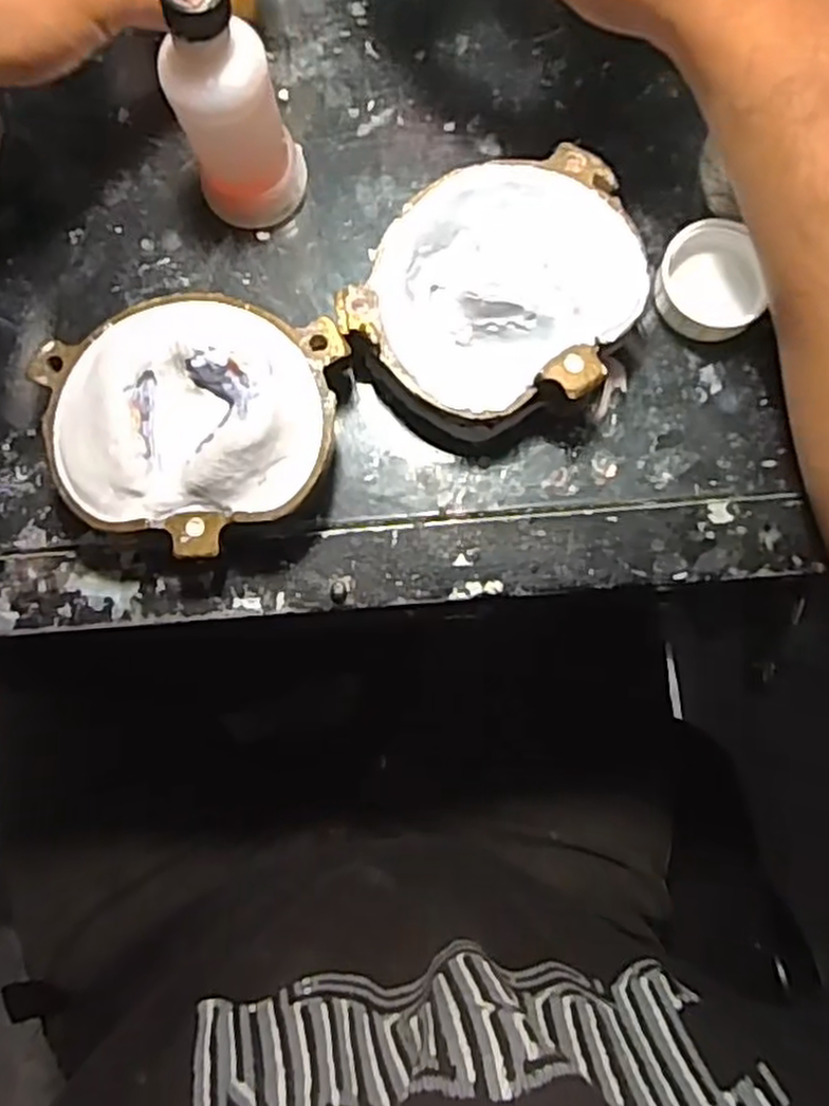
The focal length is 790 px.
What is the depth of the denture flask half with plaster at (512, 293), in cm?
31.1
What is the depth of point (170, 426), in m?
0.28
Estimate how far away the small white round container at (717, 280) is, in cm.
31.9
